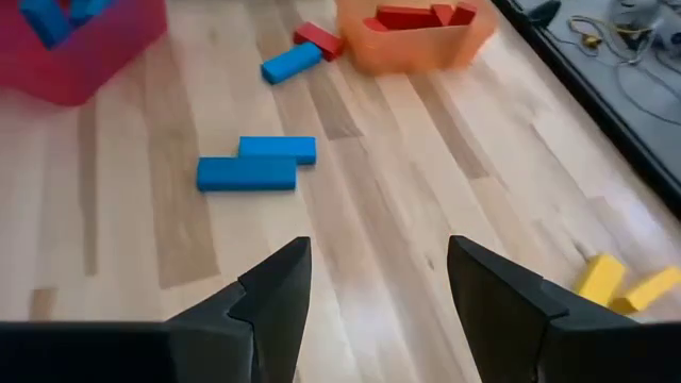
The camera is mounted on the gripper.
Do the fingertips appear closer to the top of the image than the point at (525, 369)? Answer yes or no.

Yes

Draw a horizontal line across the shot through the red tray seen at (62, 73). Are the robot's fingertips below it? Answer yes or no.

Yes

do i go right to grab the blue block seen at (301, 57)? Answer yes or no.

No

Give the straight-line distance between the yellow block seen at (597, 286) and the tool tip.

Approximately 30.7 cm

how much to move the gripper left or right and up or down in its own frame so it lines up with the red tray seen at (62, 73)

Left by 27.1 cm; up by 4.9 cm

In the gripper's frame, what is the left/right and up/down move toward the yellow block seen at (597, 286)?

Right by 22.0 cm; down by 13.3 cm

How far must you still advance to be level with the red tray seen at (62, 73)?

Approximately 23.4 cm

